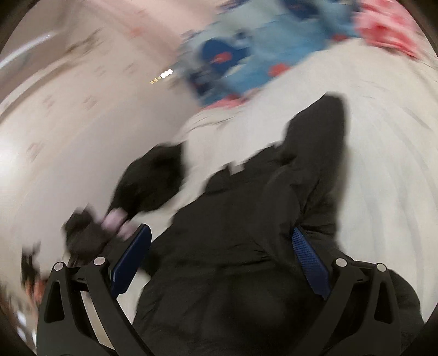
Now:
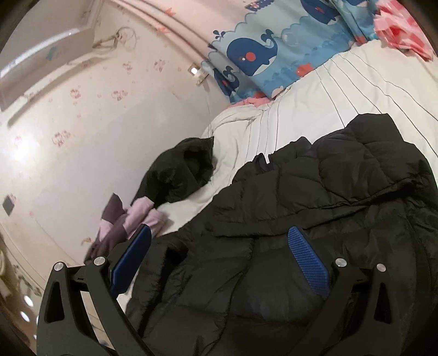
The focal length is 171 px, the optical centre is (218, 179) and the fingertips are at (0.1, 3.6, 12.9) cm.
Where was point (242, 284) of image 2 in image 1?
[211, 305]
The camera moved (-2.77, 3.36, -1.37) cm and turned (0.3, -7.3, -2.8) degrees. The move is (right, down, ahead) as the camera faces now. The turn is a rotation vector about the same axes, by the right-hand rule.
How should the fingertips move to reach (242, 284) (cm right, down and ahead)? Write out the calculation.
Same point in image 1: (211, 305)
Lens distortion: too large to triangulate
Depth by eye ≈ 19.8 cm
Right of the camera ≈ 3.2 cm
Down from the camera ≈ 14.1 cm
From the fingertips = (right, down, depth) - fingertips = (3.2, 14.1, 19.8) - (0.1, 3.6, 12.9) = (3.1, 10.5, 6.9) cm
Would closing now pinch that exact spot? no
